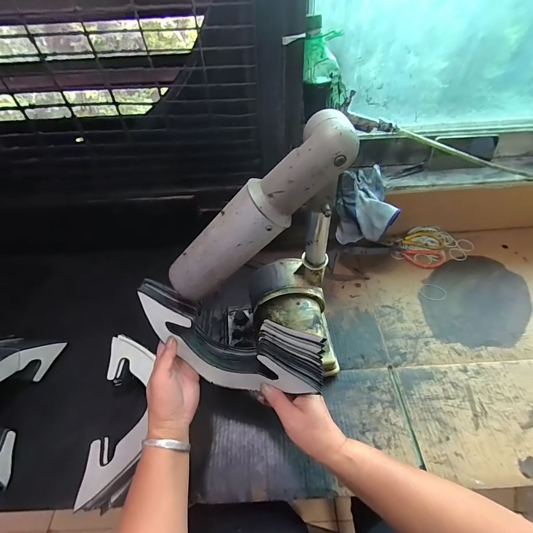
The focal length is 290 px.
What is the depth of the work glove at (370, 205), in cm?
64.3
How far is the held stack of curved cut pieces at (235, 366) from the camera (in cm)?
41.8
